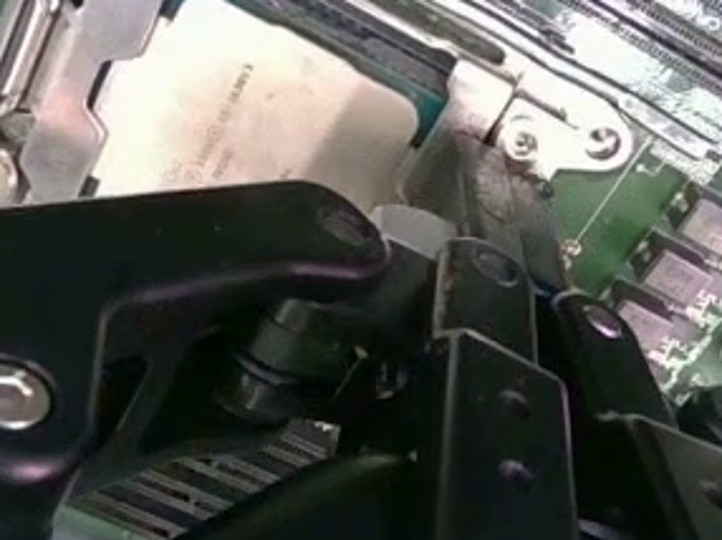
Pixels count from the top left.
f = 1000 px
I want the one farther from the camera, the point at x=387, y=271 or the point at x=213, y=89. That would be the point at x=213, y=89.
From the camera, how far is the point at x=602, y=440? The camera is 10.8 cm from the point at x=602, y=440.
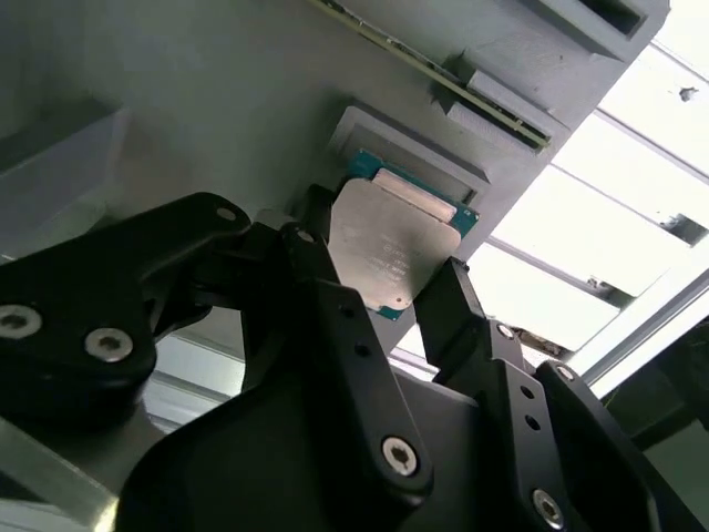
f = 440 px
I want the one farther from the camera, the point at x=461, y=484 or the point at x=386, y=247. That would be the point at x=386, y=247.
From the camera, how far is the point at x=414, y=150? The camera is 14.8 cm from the point at x=414, y=150.
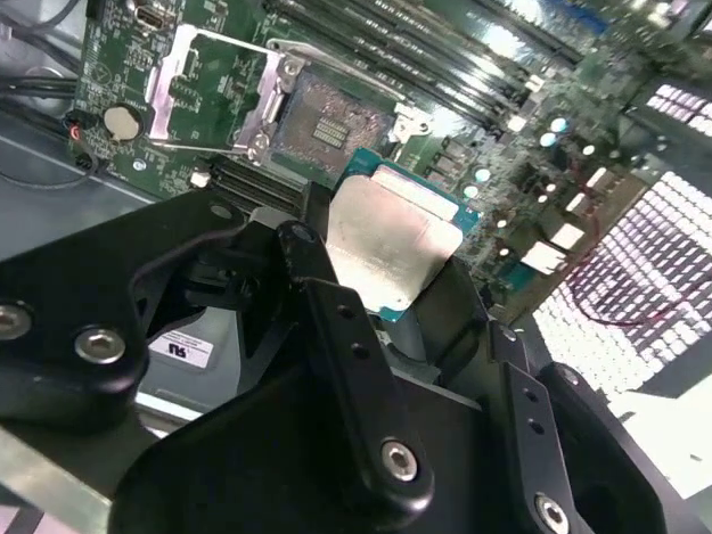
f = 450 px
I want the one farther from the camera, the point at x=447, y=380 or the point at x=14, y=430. That would be the point at x=447, y=380.
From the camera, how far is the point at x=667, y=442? The camera is 45.0 cm from the point at x=667, y=442.
